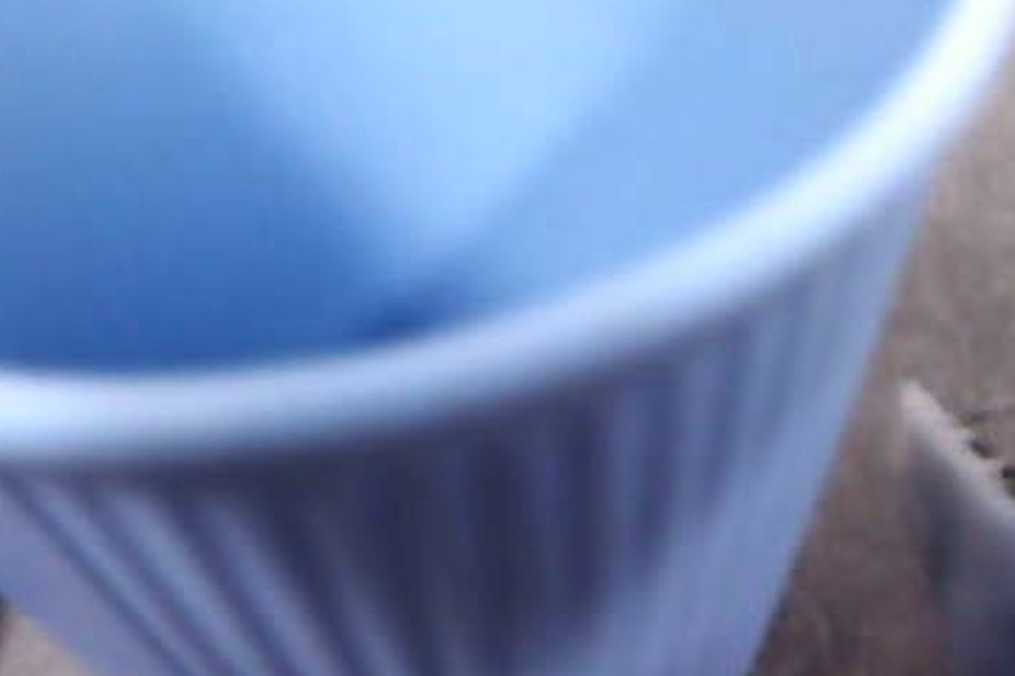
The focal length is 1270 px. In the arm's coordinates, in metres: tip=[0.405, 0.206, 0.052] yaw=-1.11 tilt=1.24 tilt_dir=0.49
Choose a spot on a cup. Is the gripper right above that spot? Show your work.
Cup: at (343, 91)
Where the gripper would land: (493, 624)
Gap right in the picture ≈ -0.012 m
Gap up in the picture ≈ 0.023 m
Picture right, in the arm's axes = (cos(yaw), sin(yaw)) = (cos(-1.11), sin(-1.11)) = (0.445, -0.896)
Picture up, in the arm's axes = (-sin(yaw), cos(yaw)) = (0.896, 0.445)
Move = gap right × picture right + gap up × picture up = -0.012 × (0.445, -0.896) + 0.023 × (0.896, 0.445) = (0.015, 0.021) m
Target = tip + move = (0.405, 0.206) + (0.015, 0.021) = (0.420, 0.227) m
Length of the move = √(0.015² + 0.021²) = 0.026 m
Lined up (within 0.02 m)? 0.026 ≥ 0.02, so no
